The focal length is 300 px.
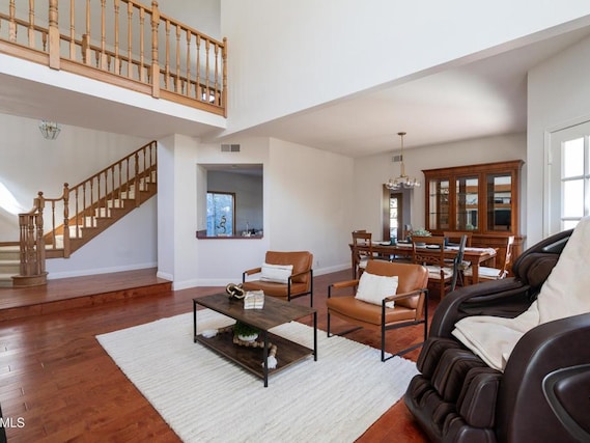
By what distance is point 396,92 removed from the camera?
3691 mm

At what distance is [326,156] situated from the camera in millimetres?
6774

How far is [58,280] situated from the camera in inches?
200

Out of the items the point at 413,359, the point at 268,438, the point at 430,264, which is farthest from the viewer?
the point at 430,264

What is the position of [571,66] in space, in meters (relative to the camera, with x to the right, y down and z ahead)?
(2.43, -1.36, 2.79)

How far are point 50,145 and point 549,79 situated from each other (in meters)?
7.99

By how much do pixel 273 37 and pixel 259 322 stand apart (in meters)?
3.47

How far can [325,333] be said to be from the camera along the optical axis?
127 inches

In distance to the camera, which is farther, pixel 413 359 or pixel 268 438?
pixel 413 359

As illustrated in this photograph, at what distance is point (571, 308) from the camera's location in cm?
175

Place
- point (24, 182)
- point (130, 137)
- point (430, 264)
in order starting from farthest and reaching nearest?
point (130, 137) → point (24, 182) → point (430, 264)

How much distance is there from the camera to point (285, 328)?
3.28m

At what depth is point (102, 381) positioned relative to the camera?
2260 mm

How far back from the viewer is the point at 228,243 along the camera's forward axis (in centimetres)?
540

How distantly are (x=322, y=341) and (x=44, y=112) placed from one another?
14.4 ft

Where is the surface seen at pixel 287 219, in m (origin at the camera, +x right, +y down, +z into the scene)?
(-0.15, -0.04, 5.84)

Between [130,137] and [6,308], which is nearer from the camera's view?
[6,308]

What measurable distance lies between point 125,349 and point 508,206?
6.07 meters

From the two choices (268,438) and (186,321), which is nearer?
(268,438)

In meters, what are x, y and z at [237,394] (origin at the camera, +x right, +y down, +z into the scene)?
(-0.40, 1.20, 2.10)

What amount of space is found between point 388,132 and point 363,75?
2.67m

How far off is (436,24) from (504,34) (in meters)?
0.53

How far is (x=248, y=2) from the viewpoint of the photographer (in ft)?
13.8
